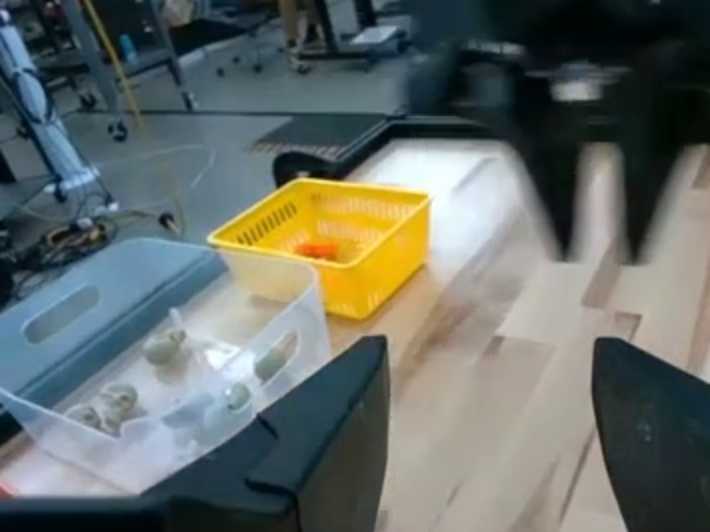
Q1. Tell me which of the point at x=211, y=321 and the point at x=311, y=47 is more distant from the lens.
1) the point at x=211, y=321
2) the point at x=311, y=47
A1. 2)

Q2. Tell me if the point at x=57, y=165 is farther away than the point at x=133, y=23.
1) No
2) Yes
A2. 1)

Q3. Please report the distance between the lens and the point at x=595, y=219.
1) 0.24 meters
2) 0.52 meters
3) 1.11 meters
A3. 2)

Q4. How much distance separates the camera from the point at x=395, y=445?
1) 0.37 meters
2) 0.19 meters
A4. 1)

